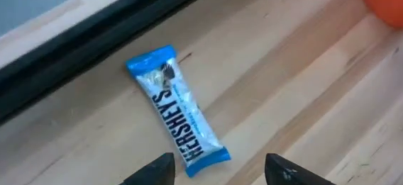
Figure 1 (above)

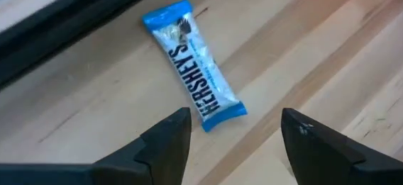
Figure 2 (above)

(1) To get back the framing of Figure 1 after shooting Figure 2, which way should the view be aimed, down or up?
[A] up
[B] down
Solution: A
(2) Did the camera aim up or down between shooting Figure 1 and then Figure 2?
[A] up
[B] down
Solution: B
